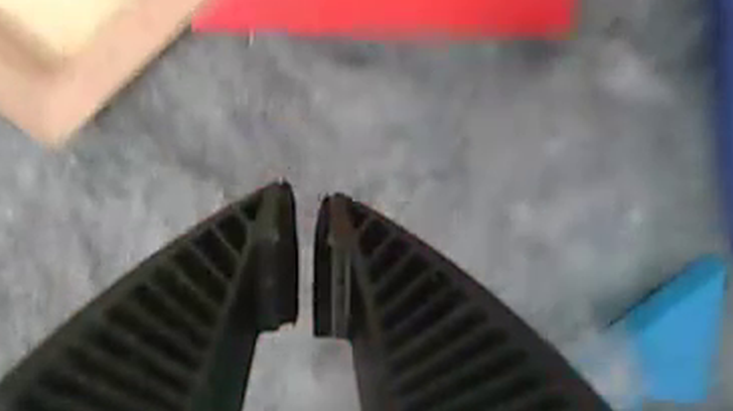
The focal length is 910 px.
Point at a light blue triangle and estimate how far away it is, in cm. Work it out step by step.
Position in the image: (671, 329)
Edges: (621, 322), (719, 333)
Size in the image = √((719 - 621)² + (333 - 322)²) = 99 px
Physical size ≈ 2.0 cm
Distance = focal length × physical size / size in the image = 910 × 2.0 / 99 = 18.4 cm
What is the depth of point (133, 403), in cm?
8.9
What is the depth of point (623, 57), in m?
0.175
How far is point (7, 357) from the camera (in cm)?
20.3
